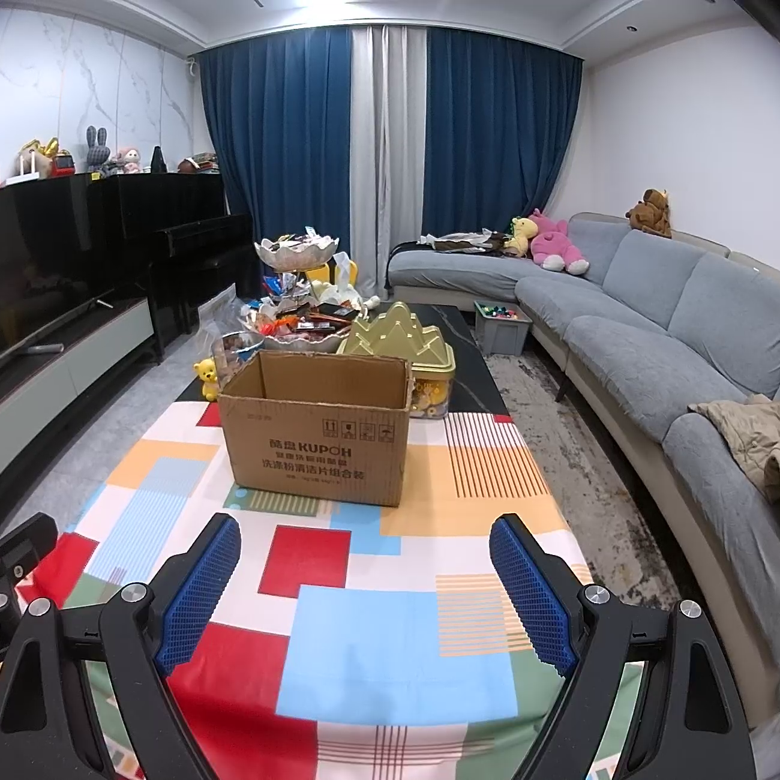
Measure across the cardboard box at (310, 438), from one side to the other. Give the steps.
True size ≈ 20.2 cm
Opposite edges: (305, 495), (319, 354)
Size in the image = √((319 - 305)² + (495 - 354)²) = 142 px
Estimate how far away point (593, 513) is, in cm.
93.1
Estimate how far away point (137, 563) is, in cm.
37.6
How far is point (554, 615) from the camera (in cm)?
7.1
